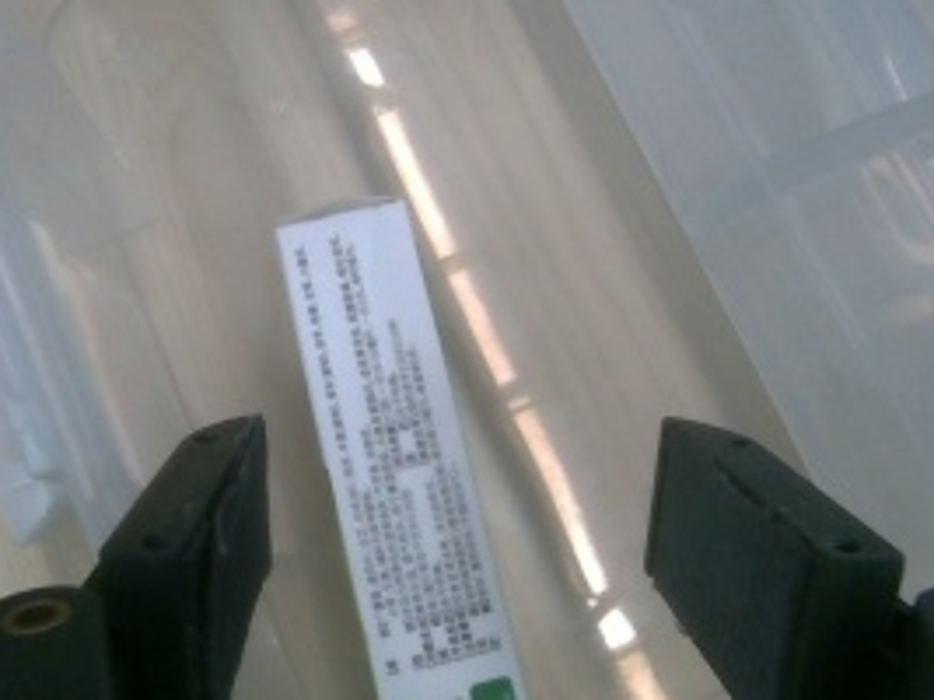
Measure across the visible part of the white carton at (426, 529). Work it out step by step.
True size ≈ 2.6 cm
Edges: (346, 549), (478, 517)
Size in the image = sqrt((478 - 346)^2 + (549 - 517)^2) = 136 px
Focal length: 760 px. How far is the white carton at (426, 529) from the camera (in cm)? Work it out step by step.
Depth = focal length * true size / size in the image = 760 * 2.6 / 136 = 14.5 cm
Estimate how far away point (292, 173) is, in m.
0.257
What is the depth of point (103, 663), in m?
0.060
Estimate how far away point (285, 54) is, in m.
0.263
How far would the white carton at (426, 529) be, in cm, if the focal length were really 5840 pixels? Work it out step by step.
Depth = focal length * true size / size in the image = 5840 * 2.6 / 136 = 111.6 cm
